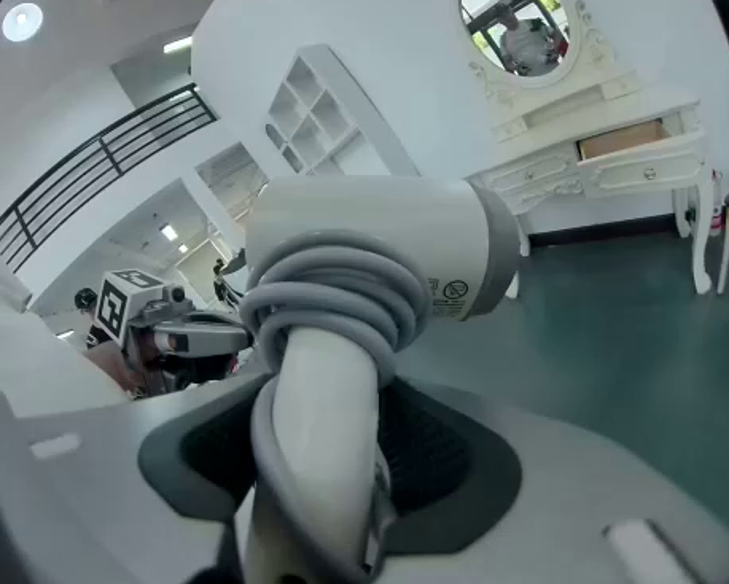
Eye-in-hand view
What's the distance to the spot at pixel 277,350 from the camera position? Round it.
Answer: 9 cm.
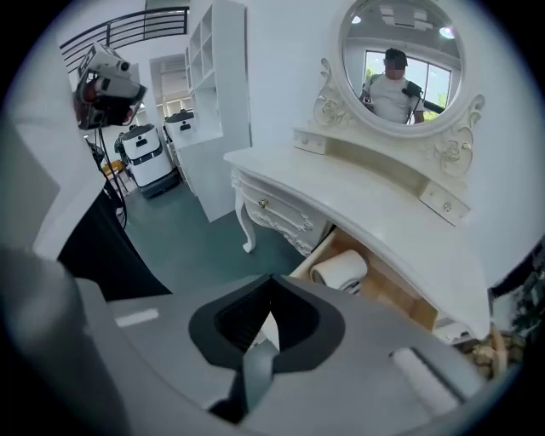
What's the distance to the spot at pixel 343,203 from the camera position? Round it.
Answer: 27 cm.
